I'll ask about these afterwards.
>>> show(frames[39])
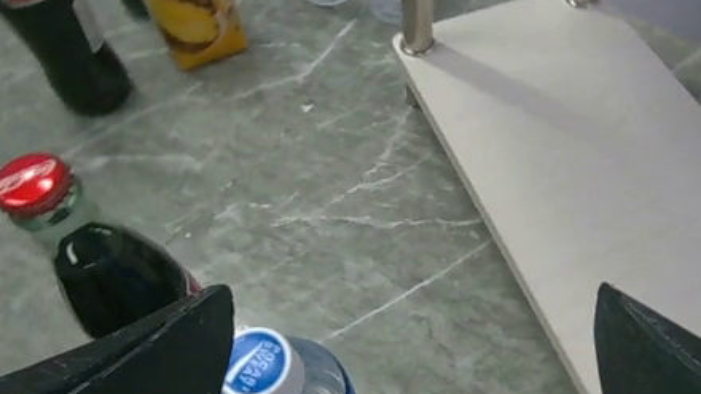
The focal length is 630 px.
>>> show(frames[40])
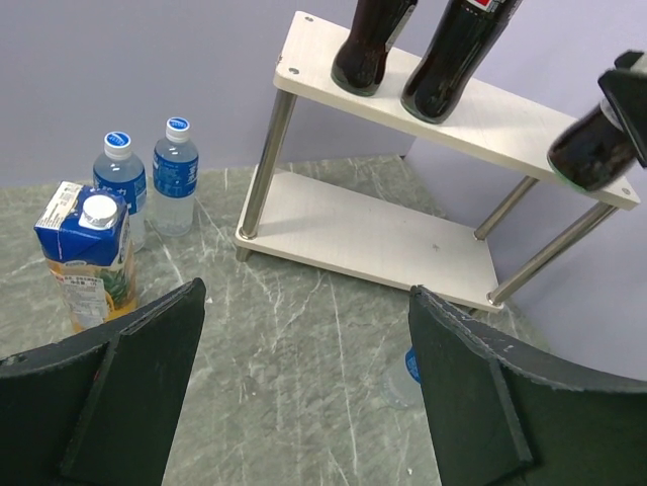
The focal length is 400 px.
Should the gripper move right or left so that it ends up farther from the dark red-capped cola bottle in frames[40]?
left
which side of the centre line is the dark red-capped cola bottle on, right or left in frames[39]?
left
